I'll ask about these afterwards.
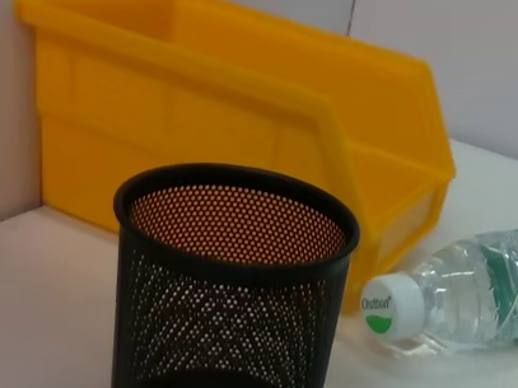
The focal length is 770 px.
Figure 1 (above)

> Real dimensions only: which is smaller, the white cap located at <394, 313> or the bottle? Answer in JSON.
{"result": "white cap"}
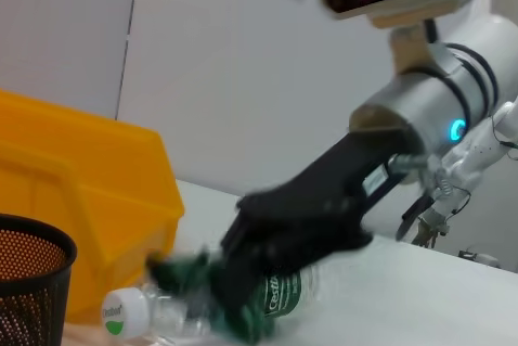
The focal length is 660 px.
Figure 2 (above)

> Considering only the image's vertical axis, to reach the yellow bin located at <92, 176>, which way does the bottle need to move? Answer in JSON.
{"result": "up"}
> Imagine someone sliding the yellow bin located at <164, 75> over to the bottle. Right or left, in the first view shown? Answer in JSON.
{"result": "right"}
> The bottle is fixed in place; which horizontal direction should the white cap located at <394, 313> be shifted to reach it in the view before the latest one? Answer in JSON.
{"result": "right"}
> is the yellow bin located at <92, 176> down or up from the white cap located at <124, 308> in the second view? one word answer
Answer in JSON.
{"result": "up"}
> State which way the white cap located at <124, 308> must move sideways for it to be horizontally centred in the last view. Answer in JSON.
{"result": "right"}
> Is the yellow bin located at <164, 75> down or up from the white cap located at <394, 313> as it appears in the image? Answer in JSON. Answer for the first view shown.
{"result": "up"}
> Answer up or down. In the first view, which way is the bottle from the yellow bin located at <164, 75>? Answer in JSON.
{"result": "down"}
